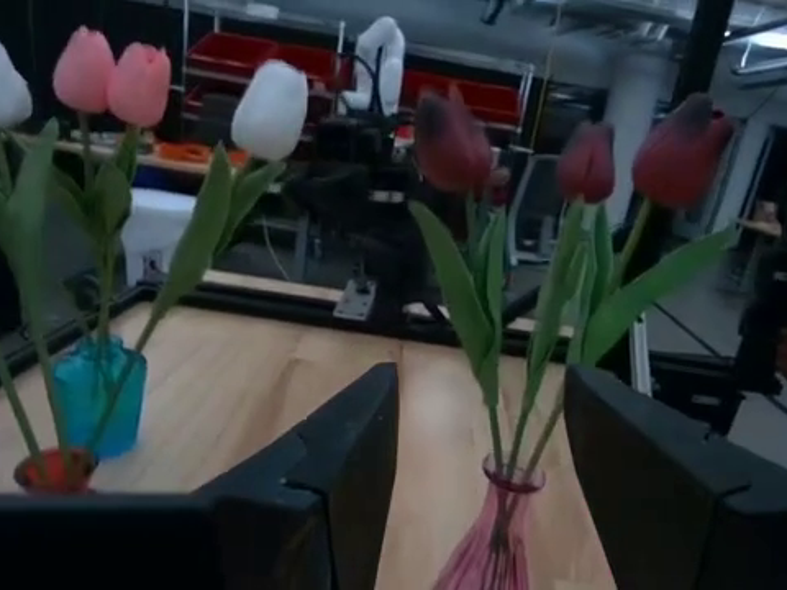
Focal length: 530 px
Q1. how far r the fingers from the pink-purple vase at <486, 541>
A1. The pink-purple vase at <486, 541> is 22.4 centimeters away.

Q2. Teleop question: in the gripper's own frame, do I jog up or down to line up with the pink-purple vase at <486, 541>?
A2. The gripper should go down.

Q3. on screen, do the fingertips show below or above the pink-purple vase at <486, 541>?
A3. In the photo, the fingertips are above the pink-purple vase at <486, 541>.

